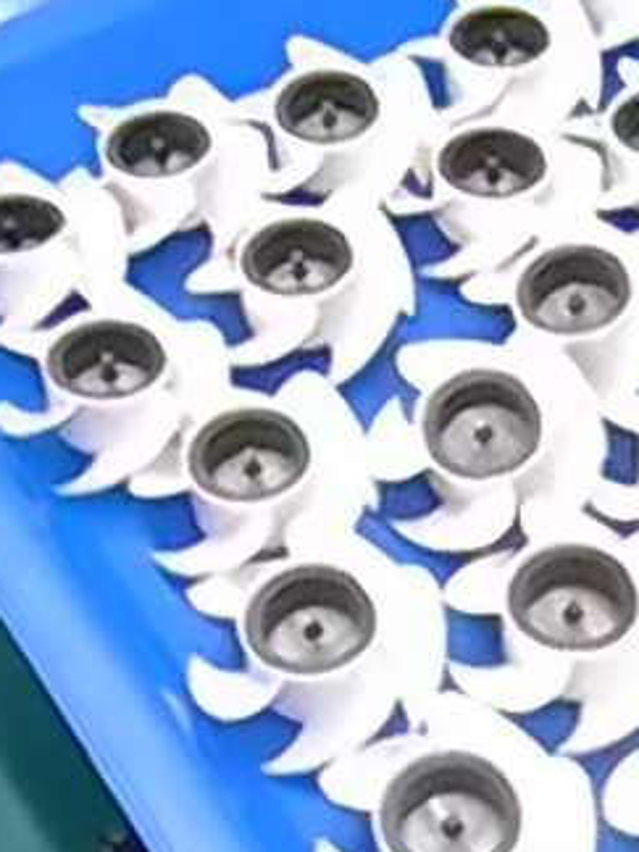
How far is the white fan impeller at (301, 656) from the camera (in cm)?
30.3
